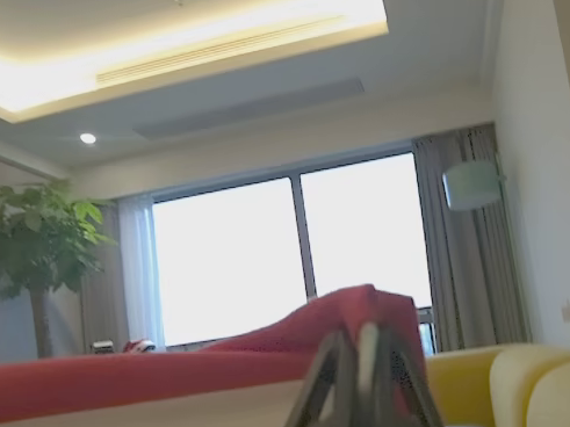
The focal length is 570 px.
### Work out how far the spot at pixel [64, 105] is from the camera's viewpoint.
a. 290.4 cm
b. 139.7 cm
a. 290.4 cm

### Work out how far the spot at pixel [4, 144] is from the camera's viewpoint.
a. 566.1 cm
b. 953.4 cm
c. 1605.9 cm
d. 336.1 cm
d. 336.1 cm

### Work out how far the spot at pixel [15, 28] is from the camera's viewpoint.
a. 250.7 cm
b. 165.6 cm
a. 250.7 cm

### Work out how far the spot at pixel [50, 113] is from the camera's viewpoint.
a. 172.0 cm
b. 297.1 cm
b. 297.1 cm

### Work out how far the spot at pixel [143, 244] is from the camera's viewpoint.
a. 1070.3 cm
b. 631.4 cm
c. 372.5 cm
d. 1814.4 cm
c. 372.5 cm

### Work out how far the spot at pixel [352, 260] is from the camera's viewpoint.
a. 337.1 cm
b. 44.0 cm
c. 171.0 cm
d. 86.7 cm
a. 337.1 cm

